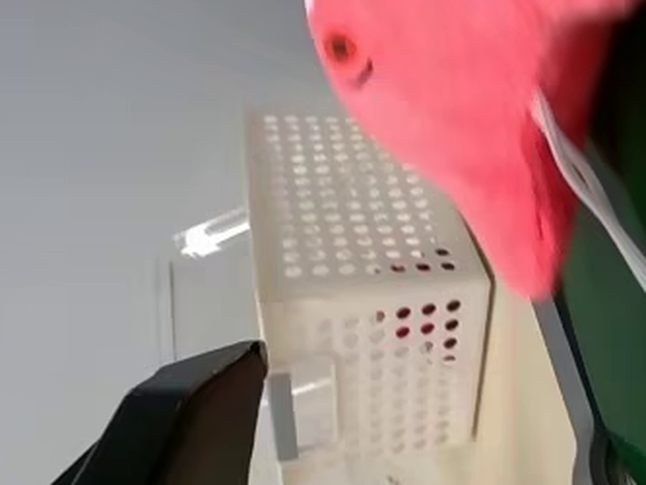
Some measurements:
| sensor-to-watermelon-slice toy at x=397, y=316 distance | not in this picture |
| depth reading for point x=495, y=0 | 4.2 inches |
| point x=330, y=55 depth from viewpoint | 5.9 inches |
